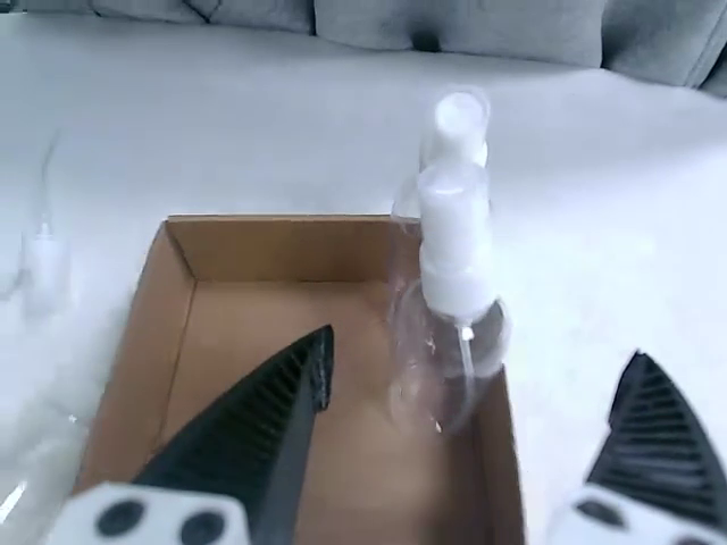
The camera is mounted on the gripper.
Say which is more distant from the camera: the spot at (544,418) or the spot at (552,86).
spot at (552,86)
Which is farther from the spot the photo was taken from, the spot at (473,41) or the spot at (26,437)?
spot at (473,41)
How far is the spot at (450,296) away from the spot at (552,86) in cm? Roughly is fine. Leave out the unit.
29
